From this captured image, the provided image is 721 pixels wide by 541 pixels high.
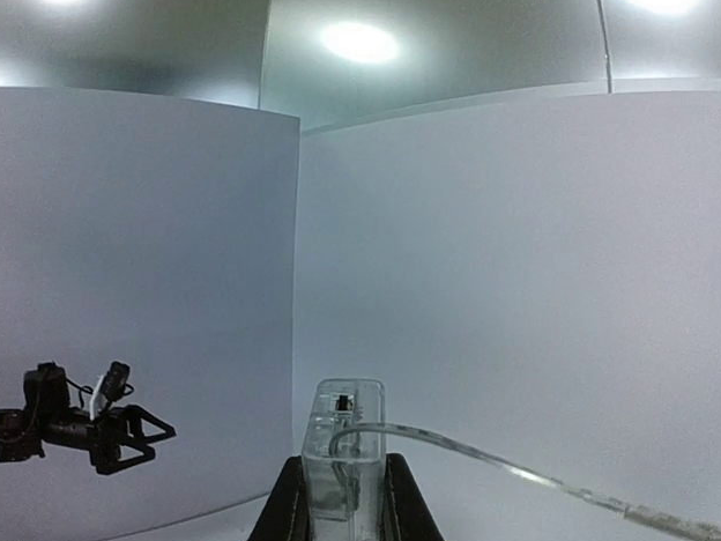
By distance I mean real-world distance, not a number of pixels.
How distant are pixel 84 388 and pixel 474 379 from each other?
70.7 centimetres

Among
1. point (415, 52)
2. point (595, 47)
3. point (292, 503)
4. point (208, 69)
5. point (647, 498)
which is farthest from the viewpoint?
point (208, 69)

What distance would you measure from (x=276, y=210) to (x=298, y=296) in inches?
7.96

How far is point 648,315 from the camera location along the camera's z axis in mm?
386

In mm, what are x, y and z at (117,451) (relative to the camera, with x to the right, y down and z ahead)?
(-323, 242, 424)

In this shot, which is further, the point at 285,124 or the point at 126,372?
the point at 285,124

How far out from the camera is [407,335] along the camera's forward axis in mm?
676

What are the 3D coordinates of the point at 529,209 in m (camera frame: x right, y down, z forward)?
(0.231, -0.083, 0.507)

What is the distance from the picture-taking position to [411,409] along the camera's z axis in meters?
0.673

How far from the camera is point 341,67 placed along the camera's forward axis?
92.7 centimetres

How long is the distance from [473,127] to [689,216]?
33.6 centimetres

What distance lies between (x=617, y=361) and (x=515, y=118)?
1.164ft

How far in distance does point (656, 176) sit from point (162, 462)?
1.026 m

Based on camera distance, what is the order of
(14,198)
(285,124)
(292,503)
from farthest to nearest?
(285,124) > (14,198) > (292,503)

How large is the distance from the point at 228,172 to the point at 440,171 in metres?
0.439

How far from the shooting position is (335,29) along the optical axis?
940mm

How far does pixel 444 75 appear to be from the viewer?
713 mm

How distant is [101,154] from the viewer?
0.598 metres

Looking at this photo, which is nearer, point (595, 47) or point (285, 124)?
point (595, 47)

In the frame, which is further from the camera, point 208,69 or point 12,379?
point 208,69

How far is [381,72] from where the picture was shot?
2.728ft

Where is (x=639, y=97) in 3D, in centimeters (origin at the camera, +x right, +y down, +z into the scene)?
(34.6, -21.3, 37.6)

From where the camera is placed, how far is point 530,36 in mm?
576
